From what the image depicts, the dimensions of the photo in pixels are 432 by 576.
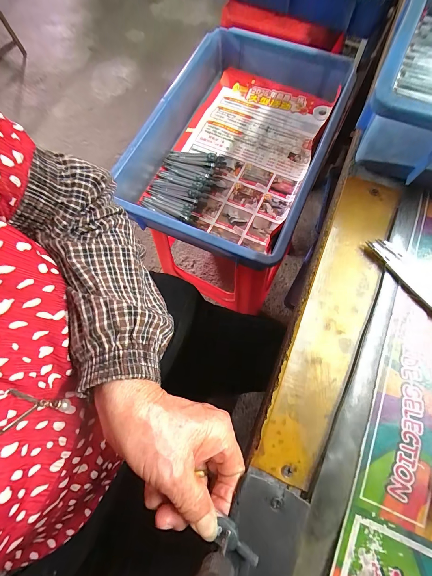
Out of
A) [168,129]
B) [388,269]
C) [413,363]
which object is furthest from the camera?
[168,129]

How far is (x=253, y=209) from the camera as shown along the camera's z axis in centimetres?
45.2

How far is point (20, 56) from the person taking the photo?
1311 mm

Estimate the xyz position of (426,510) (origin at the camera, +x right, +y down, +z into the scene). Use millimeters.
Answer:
(152, 161, 184)

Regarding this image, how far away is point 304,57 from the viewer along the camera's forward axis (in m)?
0.465

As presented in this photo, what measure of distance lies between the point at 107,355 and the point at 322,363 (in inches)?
6.77

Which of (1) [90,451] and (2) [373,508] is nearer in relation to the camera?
(2) [373,508]

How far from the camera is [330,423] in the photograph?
20.3cm

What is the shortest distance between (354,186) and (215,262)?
0.677 metres

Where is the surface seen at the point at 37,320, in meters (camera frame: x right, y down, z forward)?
(-0.127, 0.024, 0.183)

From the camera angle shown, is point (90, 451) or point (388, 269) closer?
point (388, 269)

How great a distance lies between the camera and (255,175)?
18.40 inches

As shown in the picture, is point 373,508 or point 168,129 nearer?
point 373,508

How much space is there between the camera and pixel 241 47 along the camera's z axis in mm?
477

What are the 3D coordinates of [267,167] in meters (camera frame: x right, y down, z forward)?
(0.096, -0.224, 0.476)

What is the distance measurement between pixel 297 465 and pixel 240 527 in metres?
0.058

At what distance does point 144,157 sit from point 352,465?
521 mm

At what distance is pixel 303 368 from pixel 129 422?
0.140 m

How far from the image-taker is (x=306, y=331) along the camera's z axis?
0.224 m

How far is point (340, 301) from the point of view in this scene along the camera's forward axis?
0.762 ft

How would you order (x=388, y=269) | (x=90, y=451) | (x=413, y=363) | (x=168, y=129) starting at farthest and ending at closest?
(x=168, y=129), (x=90, y=451), (x=388, y=269), (x=413, y=363)

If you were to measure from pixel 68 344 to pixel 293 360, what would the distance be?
0.594ft

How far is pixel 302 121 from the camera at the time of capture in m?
0.502
